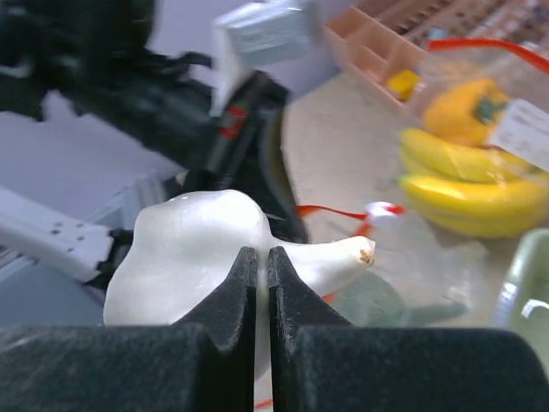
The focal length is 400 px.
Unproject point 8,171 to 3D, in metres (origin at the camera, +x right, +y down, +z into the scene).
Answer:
(-0.474, -0.062, 0.686)

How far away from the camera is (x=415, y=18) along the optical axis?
0.686 metres

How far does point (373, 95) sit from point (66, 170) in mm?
577

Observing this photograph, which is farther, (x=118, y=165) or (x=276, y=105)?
(x=118, y=165)

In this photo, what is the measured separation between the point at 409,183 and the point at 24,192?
0.678m

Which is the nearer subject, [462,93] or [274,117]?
[274,117]

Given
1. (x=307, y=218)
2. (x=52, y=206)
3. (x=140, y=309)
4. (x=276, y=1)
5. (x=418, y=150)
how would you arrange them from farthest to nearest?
1. (x=52, y=206)
2. (x=307, y=218)
3. (x=418, y=150)
4. (x=276, y=1)
5. (x=140, y=309)

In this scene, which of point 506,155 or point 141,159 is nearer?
point 506,155

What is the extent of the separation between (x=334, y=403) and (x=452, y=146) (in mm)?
457

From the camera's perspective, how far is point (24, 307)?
72.9cm

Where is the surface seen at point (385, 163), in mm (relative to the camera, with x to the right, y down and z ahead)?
(168, -64, 601)

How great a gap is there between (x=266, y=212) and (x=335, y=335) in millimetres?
253

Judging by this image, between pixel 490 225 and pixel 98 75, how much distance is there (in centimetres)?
39.8

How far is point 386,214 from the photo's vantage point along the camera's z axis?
0.773 feet

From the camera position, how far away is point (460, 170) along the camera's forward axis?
1.400 feet

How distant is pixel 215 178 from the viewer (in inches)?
10.15

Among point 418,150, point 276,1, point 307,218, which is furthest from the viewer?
point 307,218

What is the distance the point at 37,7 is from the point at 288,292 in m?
0.225

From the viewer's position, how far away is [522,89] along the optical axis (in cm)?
39.2

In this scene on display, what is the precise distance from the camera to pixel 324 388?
3.2 centimetres

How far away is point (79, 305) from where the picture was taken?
2.211ft

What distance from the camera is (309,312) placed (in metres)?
0.085

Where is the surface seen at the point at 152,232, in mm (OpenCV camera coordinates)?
(-49, 11, 156)
